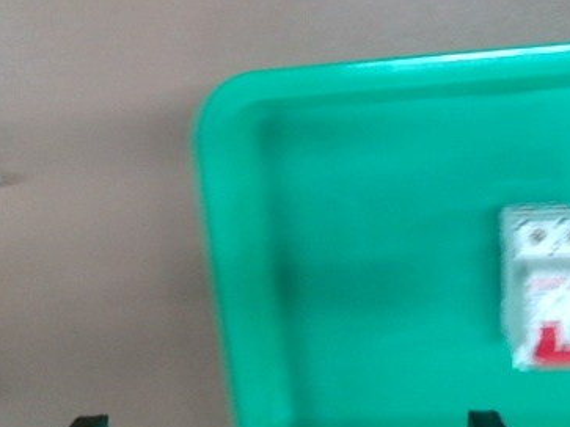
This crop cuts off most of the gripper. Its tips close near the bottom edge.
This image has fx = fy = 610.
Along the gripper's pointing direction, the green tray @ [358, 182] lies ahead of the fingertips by 18 cm.
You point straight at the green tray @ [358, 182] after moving 3 cm to the right and 5 cm up.
